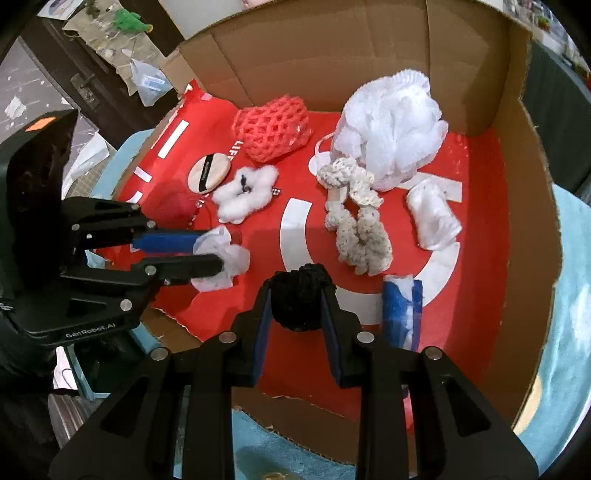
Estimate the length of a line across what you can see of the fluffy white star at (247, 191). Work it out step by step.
Real span: about 6.2 cm
Opposite edges: (217, 212), (278, 170)
Span in pixels = sqrt((278 - 217)^2 + (212 - 170)^2) = 74 px
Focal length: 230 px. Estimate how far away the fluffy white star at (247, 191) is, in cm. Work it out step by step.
Distance from the camera = focal length * real span / span in pixels = 230 * 6.2 / 74 = 19.3 cm
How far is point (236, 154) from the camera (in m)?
0.244
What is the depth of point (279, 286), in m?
0.118
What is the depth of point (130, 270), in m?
0.107
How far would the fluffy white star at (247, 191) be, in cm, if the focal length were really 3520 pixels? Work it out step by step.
Distance from the camera = focal length * real span / span in pixels = 3520 * 6.2 / 74 = 294.9 cm
